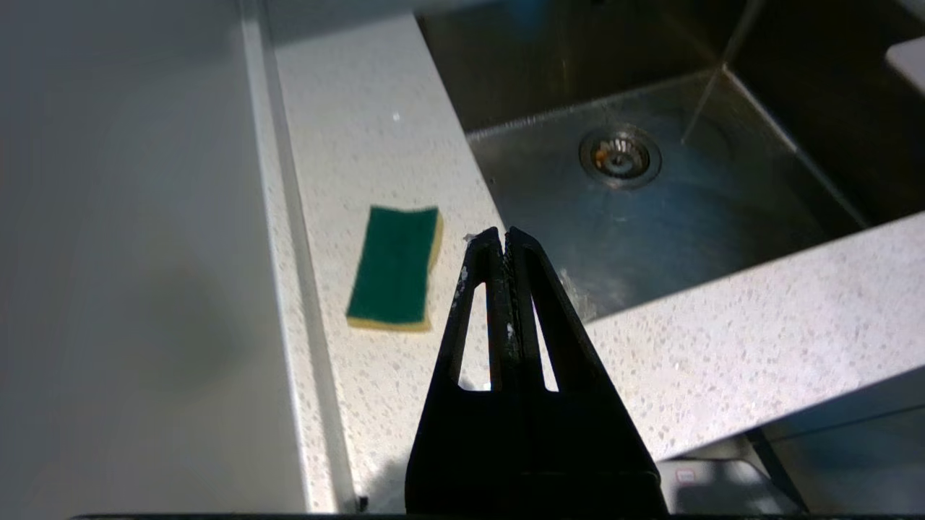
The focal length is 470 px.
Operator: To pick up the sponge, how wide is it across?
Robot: About 5.4 cm across.
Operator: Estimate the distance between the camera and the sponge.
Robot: The camera is 34.4 cm from the sponge.
